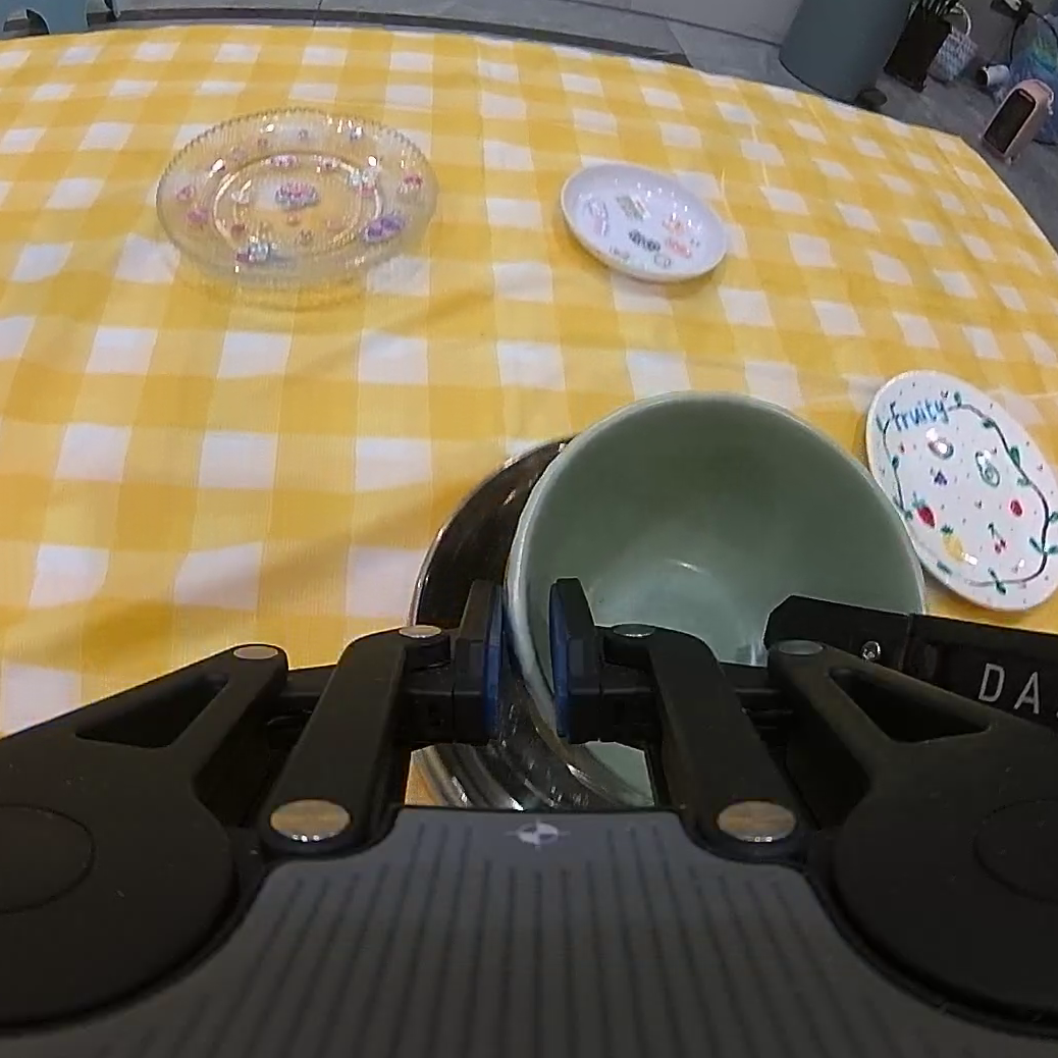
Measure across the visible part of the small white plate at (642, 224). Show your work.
Actual span ≈ 9.9 cm
Edges: (564, 184), (721, 263)
Span in the image = √((721 - 564)² + (263 - 184)²) = 176 px
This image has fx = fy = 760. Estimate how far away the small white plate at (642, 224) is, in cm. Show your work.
Distance = focal length · actual span / span in the image = 760 · 9.9 / 176 = 42.8 cm
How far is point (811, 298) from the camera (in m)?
0.431
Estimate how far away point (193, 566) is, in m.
0.258
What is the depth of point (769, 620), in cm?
17.3
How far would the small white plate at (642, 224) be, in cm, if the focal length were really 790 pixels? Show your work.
Distance = focal length · actual span / span in the image = 790 · 9.9 / 176 = 44.4 cm
